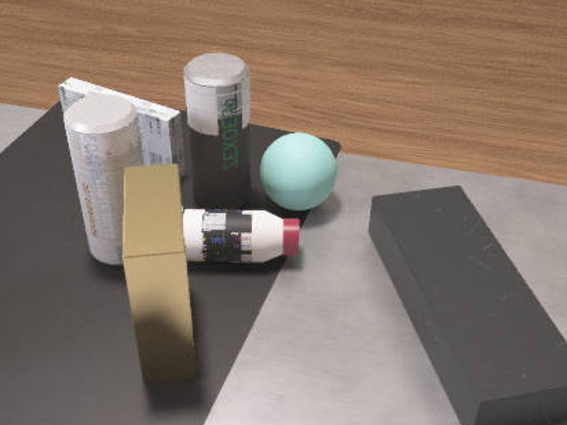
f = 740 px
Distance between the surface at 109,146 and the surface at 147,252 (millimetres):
122
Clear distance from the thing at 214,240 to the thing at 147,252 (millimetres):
15
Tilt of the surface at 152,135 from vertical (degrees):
0
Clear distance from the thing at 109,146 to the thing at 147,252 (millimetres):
29
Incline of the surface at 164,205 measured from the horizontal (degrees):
0
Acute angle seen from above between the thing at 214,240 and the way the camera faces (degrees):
89
